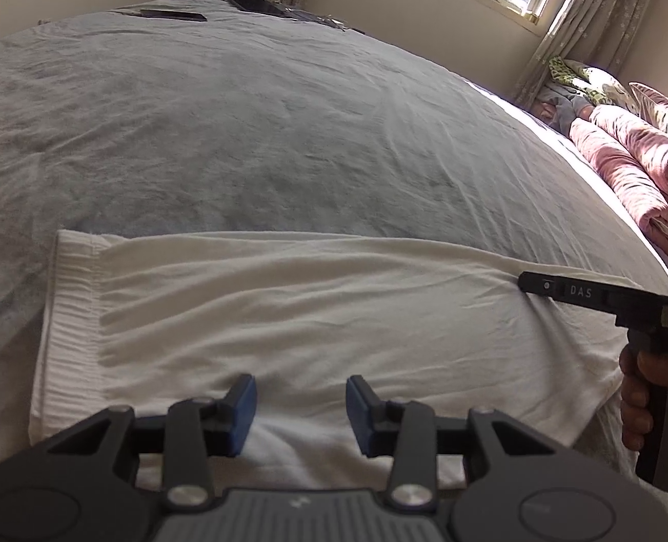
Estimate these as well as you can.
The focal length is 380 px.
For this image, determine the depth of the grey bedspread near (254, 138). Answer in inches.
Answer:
13.0 in.
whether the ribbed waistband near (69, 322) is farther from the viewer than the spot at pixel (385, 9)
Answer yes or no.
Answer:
No.
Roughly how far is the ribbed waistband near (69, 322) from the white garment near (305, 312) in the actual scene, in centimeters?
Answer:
11.5 cm.
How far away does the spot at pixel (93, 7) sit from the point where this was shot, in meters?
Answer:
1.117 m.
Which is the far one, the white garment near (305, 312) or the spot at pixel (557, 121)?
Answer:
The spot at pixel (557, 121).
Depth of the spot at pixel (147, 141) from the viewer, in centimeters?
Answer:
27.4 cm.
